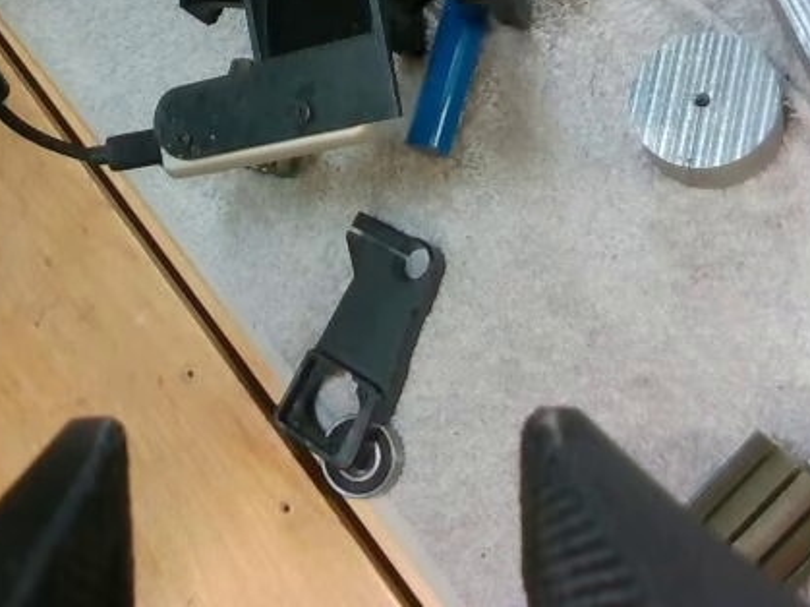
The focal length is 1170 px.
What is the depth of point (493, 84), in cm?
47.3
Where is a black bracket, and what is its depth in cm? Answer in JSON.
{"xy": [368, 345], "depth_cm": 45.6}
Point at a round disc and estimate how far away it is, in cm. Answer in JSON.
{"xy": [706, 95], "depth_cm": 41.0}
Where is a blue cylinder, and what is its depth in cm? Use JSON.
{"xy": [462, 28], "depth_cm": 46.9}
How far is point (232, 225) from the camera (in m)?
0.509
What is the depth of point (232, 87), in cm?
37.0
